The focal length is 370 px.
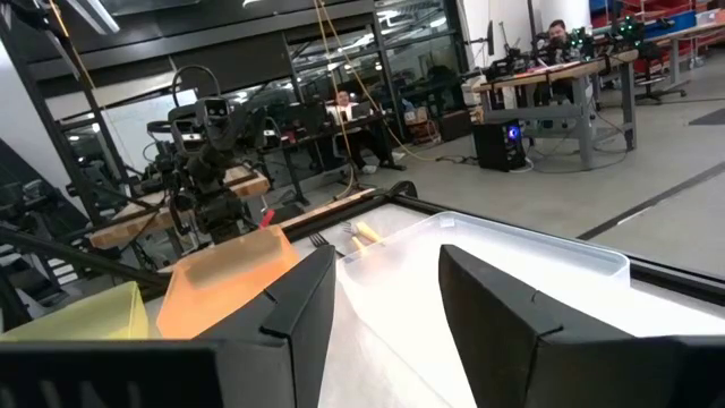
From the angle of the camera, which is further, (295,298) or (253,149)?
(253,149)

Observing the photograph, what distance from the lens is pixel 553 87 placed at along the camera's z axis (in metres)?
3.222

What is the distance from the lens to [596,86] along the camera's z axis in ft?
10.409

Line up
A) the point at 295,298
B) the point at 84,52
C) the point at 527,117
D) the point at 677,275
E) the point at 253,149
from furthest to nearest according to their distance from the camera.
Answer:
the point at 84,52
the point at 527,117
the point at 253,149
the point at 677,275
the point at 295,298

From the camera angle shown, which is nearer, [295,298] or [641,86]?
[295,298]

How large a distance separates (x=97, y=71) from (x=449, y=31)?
4295 mm

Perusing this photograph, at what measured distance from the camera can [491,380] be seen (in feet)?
0.247

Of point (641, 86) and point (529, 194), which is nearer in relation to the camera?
point (529, 194)

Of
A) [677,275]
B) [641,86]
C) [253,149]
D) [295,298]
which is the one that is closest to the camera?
[295,298]

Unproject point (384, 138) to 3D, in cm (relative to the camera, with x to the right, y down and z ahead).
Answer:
(31.1, -79.5, 475.0)

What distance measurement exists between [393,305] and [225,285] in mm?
312

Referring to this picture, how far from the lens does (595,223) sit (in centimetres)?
226.0

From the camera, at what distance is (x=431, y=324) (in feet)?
1.262

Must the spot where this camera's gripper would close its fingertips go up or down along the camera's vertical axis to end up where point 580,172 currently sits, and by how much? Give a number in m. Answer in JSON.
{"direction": "up", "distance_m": 0.254}

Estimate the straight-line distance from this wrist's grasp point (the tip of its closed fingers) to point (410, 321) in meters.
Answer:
0.313

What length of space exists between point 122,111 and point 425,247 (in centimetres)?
446.7

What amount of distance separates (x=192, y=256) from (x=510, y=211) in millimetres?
2522

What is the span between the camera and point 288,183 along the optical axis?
15.412 feet

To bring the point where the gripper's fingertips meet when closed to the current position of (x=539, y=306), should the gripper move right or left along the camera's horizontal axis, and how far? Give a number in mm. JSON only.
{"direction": "right", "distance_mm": 23}

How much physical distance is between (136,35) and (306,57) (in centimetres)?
188.9

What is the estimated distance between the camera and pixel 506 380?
0.227 feet

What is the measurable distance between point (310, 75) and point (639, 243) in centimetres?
390.6

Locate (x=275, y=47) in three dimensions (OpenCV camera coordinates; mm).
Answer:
(-1039, -1893, 4540)

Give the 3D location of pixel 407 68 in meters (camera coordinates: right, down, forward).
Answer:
(0.635, -1.787, 4.994)

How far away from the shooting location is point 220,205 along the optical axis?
0.705 meters

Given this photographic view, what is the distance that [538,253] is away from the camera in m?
0.404

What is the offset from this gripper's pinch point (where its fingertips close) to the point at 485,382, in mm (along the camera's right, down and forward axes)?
(16, 20, -31)
